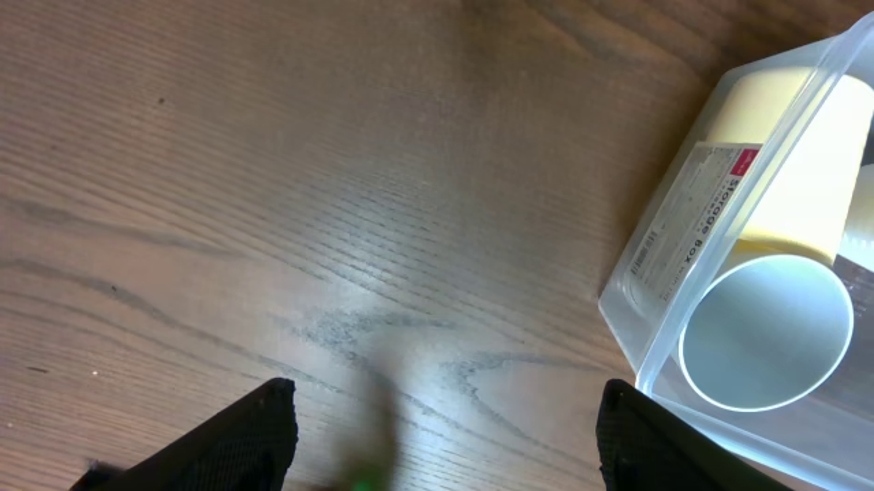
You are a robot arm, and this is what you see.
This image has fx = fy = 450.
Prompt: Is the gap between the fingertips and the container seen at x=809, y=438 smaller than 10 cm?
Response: no

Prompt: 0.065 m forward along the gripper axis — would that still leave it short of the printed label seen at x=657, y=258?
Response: yes

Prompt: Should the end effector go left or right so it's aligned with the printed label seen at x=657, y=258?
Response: The printed label seen at x=657, y=258? right.

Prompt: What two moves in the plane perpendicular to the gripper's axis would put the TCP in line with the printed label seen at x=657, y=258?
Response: Move 11.0 cm to the right and 3.2 cm down.

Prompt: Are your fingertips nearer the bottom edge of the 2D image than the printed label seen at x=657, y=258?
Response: Yes.

